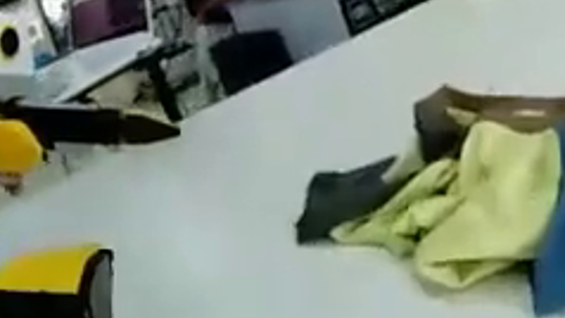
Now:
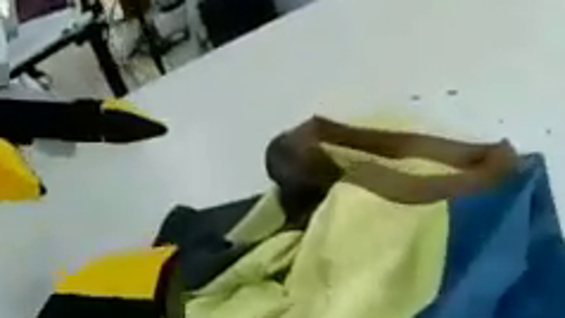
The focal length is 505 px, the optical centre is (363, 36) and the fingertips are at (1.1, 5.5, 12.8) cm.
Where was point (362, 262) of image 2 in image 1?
[513, 161]
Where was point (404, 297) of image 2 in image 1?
[544, 178]
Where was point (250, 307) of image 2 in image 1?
[428, 209]
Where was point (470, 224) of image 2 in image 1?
out of view
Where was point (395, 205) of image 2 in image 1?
[519, 133]
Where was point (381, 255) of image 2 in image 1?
[524, 155]
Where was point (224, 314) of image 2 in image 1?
[408, 218]
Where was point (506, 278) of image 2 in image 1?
out of view
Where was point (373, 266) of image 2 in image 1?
[522, 161]
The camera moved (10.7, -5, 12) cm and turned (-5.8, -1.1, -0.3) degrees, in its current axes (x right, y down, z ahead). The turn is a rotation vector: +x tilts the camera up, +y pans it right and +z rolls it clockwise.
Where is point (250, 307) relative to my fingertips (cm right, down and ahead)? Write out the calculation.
Match in image 1: (428, 209)
Lens distortion: too large to triangulate
Estimated depth ~ 21.3 cm
Right of the camera ~ -5.4 cm
Down from the camera ~ 13.0 cm
Offset = (right, down, depth) - fingertips = (-5.4, 13.0, 21.3) - (1.1, 5.5, 12.8) = (-6.5, 7.5, 8.5) cm
Would the fingertips close on that exact spot? no
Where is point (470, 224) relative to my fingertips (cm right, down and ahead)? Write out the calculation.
Match in image 1: out of view, so can't triangulate
Estimated depth ~ 22.4 cm
Right of the camera ~ 5.1 cm
Down from the camera ~ 8.9 cm
Offset = (right, down, depth) - fingertips = (5.1, 8.9, 22.4) - (1.1, 5.5, 12.8) = (4.0, 3.4, 9.6) cm
Would the fingertips close on that exact spot? no
